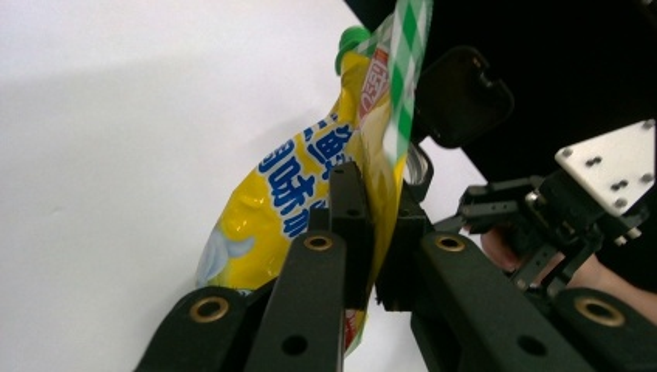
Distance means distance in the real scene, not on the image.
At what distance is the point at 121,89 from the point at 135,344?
17.3cm

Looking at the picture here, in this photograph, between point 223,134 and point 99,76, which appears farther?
point 223,134

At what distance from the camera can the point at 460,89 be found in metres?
0.28

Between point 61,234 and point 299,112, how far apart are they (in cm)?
23.3

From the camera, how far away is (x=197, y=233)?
22.7cm

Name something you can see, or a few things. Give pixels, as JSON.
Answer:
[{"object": "pouch", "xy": [295, 202]}]

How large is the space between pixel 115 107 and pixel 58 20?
0.07 metres

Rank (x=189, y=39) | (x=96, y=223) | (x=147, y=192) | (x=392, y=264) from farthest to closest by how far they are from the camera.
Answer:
(x=189, y=39) > (x=147, y=192) > (x=96, y=223) > (x=392, y=264)

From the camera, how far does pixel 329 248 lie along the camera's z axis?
74 millimetres

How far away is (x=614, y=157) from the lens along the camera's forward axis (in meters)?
0.23

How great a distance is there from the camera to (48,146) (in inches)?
7.69

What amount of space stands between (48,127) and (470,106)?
30.0 cm

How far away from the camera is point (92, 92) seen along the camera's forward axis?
0.741 ft

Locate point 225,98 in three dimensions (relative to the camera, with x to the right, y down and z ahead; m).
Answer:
(-0.092, -0.078, 0.298)

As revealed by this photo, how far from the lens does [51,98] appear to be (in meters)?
0.21

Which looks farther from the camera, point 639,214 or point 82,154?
point 639,214

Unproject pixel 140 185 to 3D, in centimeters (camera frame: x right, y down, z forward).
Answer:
(-12.2, -0.1, 21.8)

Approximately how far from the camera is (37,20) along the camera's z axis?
0.742 feet
